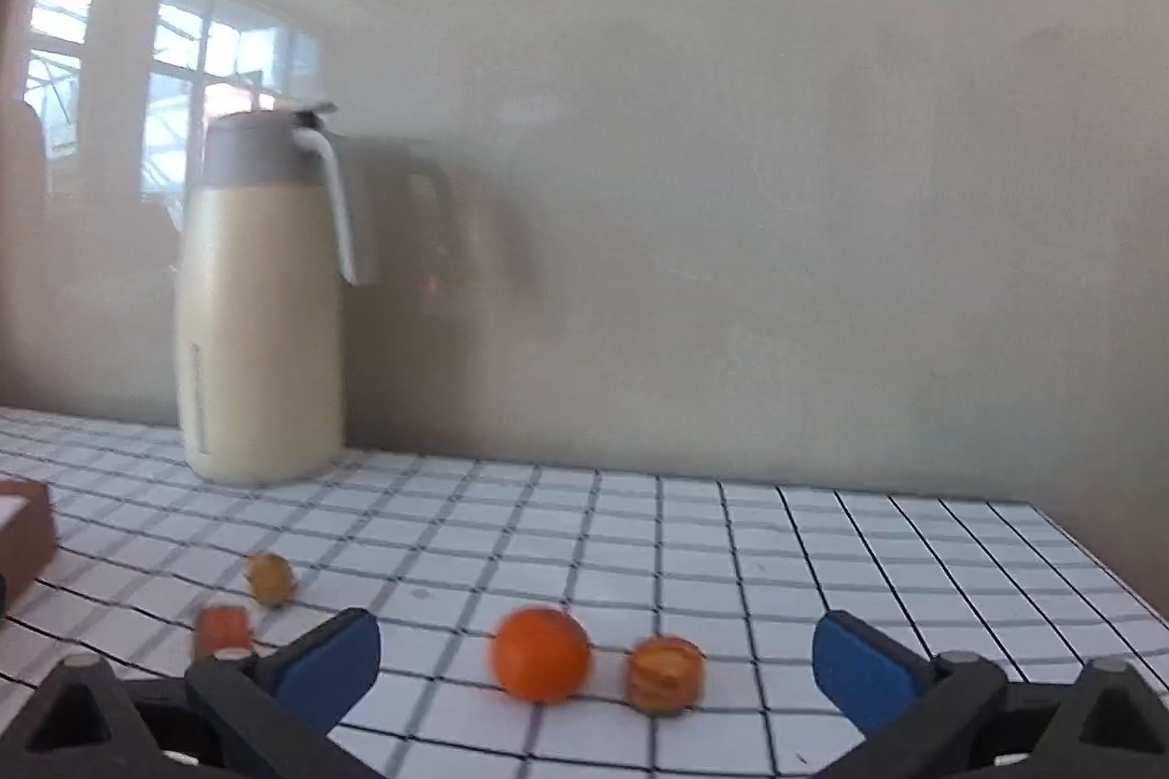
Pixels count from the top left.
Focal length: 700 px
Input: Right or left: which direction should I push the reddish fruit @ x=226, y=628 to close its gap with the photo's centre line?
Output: Right
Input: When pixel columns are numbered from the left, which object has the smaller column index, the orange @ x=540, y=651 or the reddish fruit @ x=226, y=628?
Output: The reddish fruit
